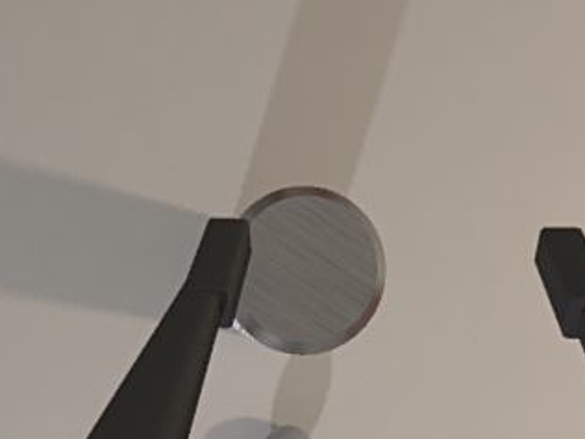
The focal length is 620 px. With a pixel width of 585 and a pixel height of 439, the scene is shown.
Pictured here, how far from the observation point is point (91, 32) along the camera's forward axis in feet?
1.094

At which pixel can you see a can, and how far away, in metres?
(310,271), 0.196 metres

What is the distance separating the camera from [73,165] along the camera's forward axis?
32.3 centimetres

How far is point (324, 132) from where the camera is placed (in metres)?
0.343

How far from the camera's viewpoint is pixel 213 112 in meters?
0.336

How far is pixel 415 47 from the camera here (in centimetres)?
35.8
